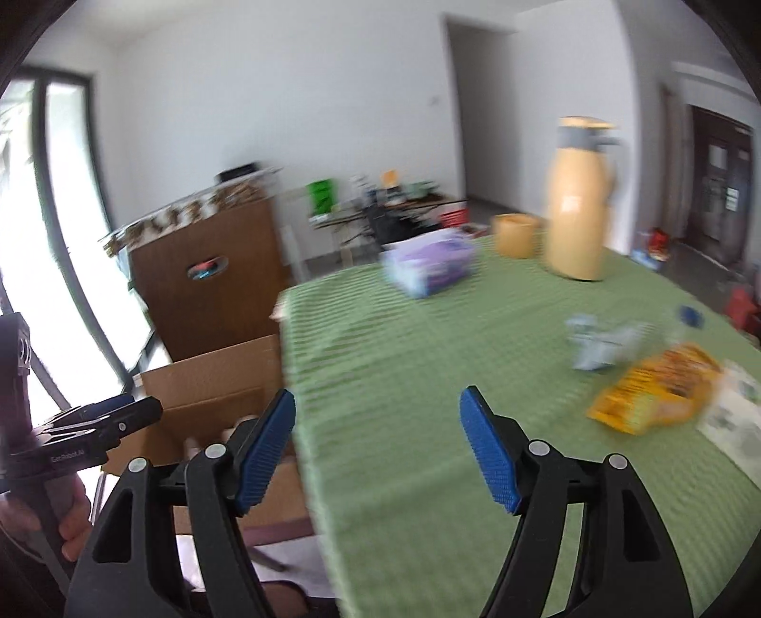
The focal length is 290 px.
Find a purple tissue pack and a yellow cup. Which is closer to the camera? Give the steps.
Purple tissue pack: at (431, 266), depth ≈ 46.1 cm
Yellow cup: at (516, 236), depth ≈ 55.4 cm
Comparison: 46.1 < 55.4
Closer to the camera: purple tissue pack
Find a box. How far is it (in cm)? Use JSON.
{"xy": [209, 381], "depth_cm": 44.5}
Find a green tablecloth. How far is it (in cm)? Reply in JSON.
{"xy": [428, 381], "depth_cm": 32.9}
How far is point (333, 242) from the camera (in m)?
2.510
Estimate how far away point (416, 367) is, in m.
0.351
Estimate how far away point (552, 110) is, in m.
2.092
